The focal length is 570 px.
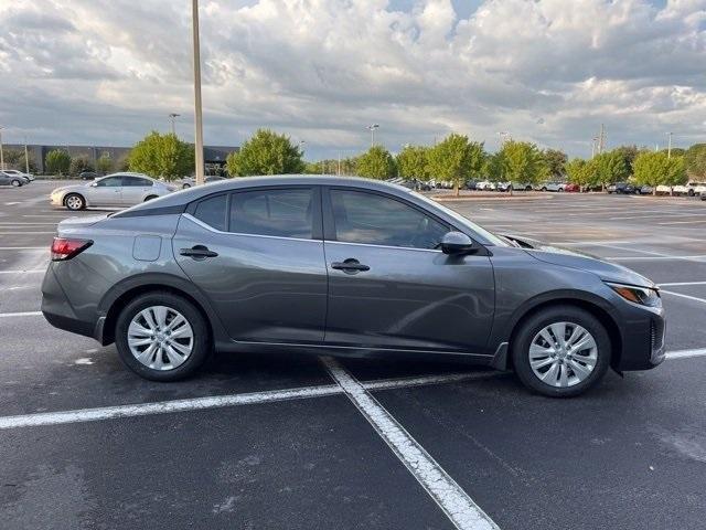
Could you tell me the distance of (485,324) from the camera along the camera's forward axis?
4.21 metres

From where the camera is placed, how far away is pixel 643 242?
1585cm

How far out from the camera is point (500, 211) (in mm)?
30656

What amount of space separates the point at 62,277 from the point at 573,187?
82.3 metres

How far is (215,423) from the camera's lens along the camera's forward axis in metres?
3.79

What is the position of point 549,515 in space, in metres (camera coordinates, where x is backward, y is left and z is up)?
(-2.83, -0.97, -1.23)

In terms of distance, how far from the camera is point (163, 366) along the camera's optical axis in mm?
4469

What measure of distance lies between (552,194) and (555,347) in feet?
199

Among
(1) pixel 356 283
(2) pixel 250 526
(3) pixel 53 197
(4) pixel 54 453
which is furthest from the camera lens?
(3) pixel 53 197

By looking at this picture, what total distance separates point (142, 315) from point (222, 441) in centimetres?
135

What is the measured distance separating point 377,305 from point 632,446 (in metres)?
1.88

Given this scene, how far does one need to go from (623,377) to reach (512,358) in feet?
4.02

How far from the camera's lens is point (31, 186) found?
57938mm

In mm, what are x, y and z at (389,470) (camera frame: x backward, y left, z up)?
(-3211, -207, -1153)

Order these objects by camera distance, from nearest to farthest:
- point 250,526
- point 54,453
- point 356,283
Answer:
point 250,526 < point 54,453 < point 356,283

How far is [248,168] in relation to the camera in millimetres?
33938

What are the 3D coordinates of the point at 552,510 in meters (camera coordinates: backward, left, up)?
(-2.87, -1.00, -1.23)

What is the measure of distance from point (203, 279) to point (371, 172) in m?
50.2

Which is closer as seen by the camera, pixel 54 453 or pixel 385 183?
pixel 54 453

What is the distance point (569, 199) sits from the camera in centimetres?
4938

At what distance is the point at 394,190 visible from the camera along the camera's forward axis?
4410mm

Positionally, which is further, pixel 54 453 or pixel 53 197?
pixel 53 197
